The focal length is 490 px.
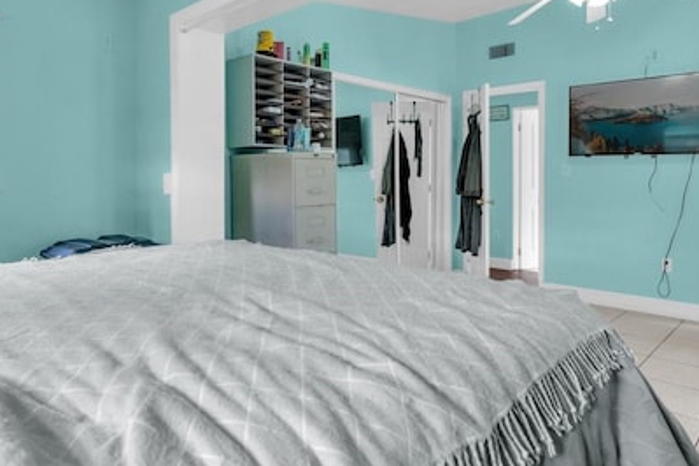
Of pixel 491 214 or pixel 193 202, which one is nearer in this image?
pixel 193 202

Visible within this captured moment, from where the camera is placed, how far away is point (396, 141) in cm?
489

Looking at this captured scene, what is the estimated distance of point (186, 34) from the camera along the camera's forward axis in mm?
2985

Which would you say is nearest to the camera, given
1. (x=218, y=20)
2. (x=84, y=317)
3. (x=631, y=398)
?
(x=84, y=317)

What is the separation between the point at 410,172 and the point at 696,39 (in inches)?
105

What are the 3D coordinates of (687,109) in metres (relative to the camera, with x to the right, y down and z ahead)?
(2.64, -0.98, 3.78)

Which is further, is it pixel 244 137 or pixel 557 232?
pixel 557 232

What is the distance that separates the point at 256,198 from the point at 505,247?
149 inches

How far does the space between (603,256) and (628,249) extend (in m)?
0.21

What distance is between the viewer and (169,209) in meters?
3.19

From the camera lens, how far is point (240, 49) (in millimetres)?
3513

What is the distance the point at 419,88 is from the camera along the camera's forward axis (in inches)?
189

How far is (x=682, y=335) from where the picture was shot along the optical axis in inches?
141

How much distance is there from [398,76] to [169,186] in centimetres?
254

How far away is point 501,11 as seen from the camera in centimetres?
466

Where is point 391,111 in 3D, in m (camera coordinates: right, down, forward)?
(0.44, -1.29, 5.02)

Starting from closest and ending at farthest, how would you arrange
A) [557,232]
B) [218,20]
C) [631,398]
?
[631,398], [218,20], [557,232]

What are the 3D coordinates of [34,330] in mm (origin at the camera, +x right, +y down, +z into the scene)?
(-540, 162, 854)

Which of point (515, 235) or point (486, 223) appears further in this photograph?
point (515, 235)

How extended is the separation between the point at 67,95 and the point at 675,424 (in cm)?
353

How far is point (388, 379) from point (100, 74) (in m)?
3.34

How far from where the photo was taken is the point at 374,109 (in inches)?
201

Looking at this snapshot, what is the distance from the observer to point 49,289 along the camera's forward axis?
115cm
